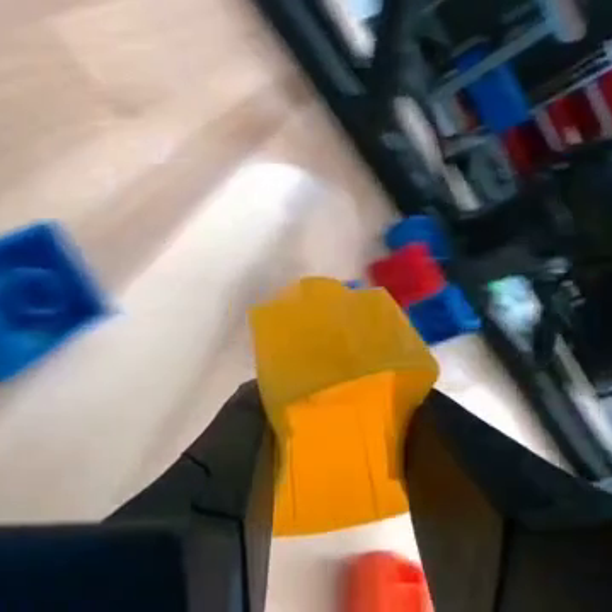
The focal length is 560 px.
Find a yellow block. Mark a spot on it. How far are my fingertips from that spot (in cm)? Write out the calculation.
Where the fingertips would meet: pixel (329, 403), depth ≈ 10.9 cm
Yellow block: pixel (346, 363), depth ≈ 9.9 cm
Forward = object depth − fingertip depth = 9.9 − 10.9 = -1.0 cm
Right of the fingertips ≈ 0.2 cm
Down from the fingertips ≈ -0.9 cm
Total distance = √(forward² + right² + down²) = √((-1.0)² + 0.2² + (-0.9)²) = 1.4 cm
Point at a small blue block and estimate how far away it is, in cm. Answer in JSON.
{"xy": [445, 317], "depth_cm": 34.6}
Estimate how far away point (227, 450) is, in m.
0.075
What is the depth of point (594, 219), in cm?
35.2
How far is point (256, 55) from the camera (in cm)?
33.4
